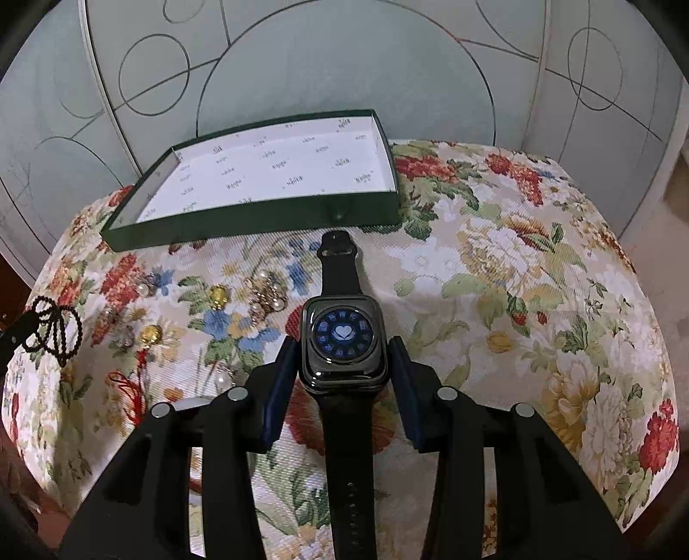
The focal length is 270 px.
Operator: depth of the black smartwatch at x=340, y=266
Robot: Approximately 16.3 centimetres.
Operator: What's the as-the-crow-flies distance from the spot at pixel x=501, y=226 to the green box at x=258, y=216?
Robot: Approximately 21.3 centimetres.
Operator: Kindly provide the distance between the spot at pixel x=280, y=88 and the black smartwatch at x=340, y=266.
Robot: Approximately 30.0 centimetres.
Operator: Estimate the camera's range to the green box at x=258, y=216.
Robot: Approximately 20.2 centimetres.
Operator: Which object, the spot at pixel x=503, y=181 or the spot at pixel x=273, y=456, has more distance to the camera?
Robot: The spot at pixel x=503, y=181.
